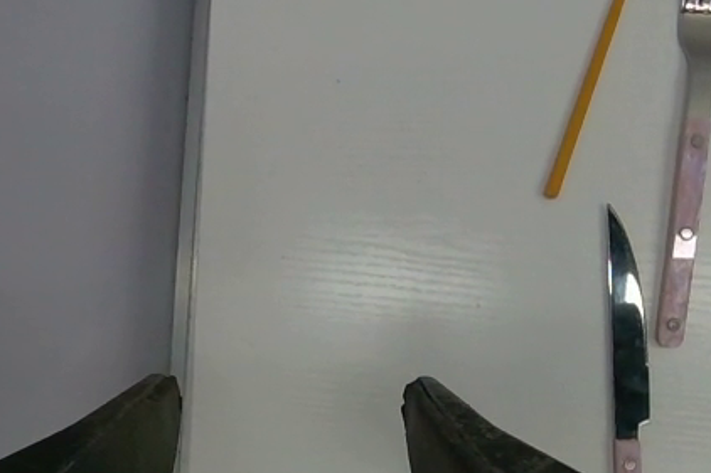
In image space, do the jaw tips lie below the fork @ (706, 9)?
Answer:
Yes.
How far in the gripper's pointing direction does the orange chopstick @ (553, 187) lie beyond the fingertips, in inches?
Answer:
In the pointing direction, the distance still to close between the jaws and the orange chopstick @ (553, 187) is 7.1 in.
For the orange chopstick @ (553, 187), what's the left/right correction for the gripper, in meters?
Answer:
The sideways correction needed to align the end effector with the orange chopstick @ (553, 187) is 0.132 m to the right.
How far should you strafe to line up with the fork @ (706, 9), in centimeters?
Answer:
Taken left-right from the claw, the fork @ (706, 9) is located 20.7 cm to the right.
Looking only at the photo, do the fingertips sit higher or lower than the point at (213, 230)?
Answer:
In the photo, the fingertips appear lower than the point at (213, 230).
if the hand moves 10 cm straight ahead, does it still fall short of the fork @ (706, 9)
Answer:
yes
